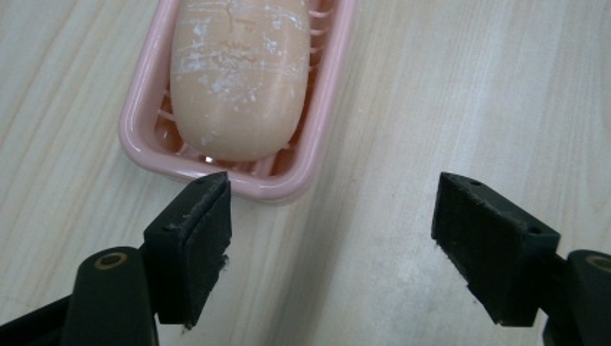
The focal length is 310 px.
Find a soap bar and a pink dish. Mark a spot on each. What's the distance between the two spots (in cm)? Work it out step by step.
Soap bar: at (241, 43), depth ≈ 12.2 cm
Pink dish: at (270, 179), depth ≈ 12.9 cm
Gap in the image plane ≈ 5.4 cm
Depth gap = 12.9 − 12.2 = 0.7 cm
Total distance = √(gap in the image plane² + depth gap²) = √(5.4² + 0.7²) = 5.4 cm
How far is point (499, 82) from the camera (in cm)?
16.9
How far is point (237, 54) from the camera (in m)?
0.122
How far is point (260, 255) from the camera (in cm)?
15.6
